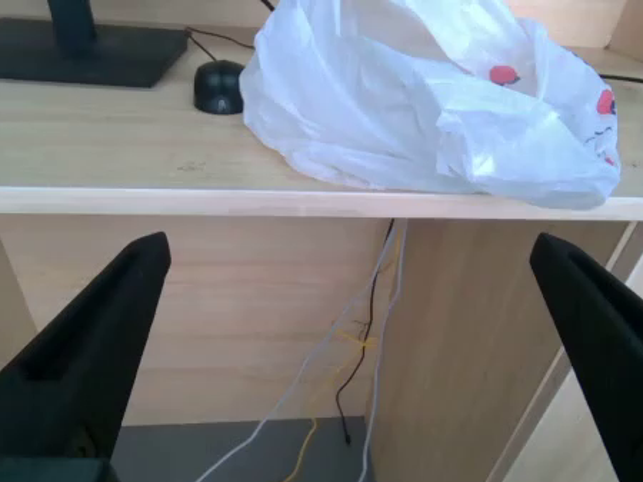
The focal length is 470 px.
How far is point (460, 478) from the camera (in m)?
0.635
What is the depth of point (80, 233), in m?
0.775
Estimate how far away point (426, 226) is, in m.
0.721
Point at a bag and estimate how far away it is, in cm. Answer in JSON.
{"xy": [435, 100], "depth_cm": 21.6}
